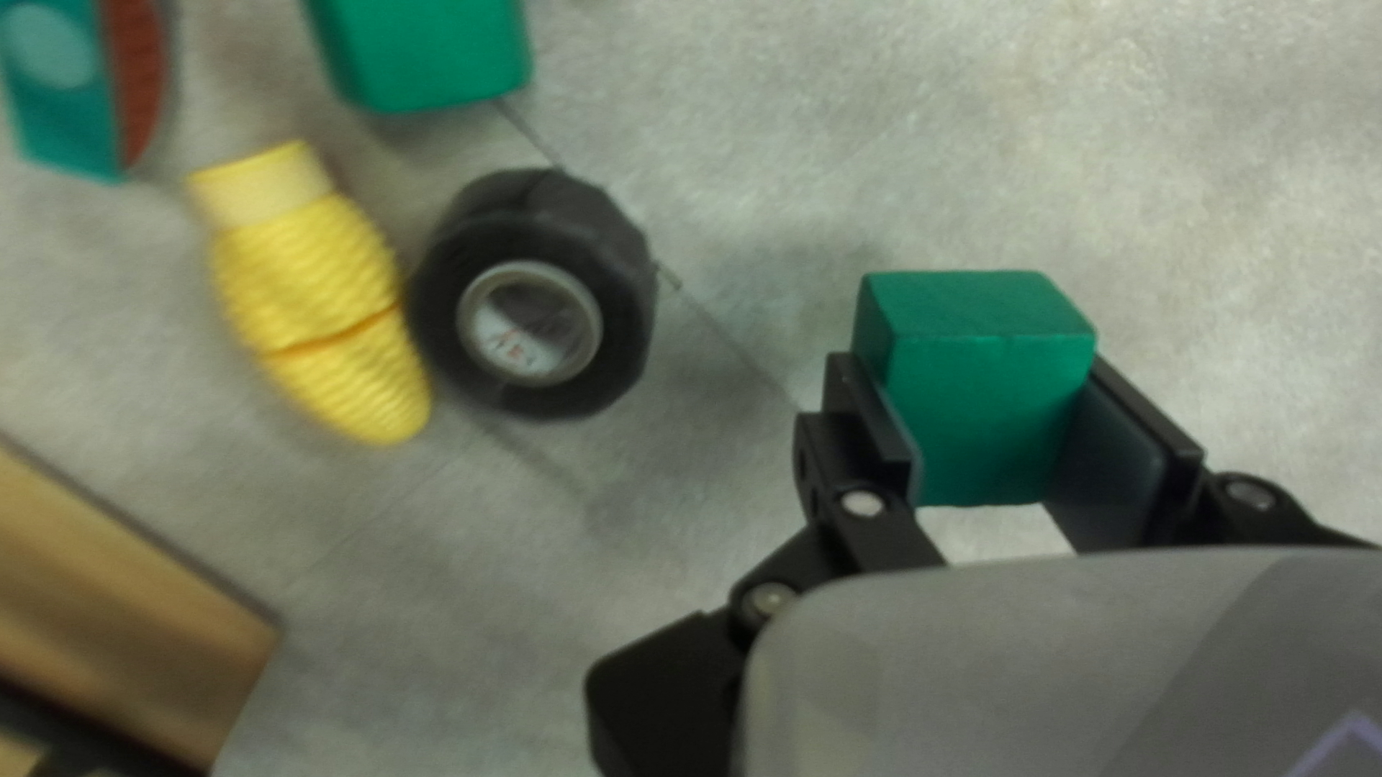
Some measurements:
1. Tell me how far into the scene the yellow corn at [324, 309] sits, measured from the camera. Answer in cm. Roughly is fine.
I'd estimate 17 centimeters.
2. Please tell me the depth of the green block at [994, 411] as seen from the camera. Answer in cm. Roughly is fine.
Around 14 centimeters.
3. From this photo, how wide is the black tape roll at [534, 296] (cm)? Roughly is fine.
My estimate is 5 centimeters.
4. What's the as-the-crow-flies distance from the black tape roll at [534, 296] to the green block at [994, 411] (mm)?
Approximately 96 millimeters.
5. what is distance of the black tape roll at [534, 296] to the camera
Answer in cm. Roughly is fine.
Approximately 17 centimeters.
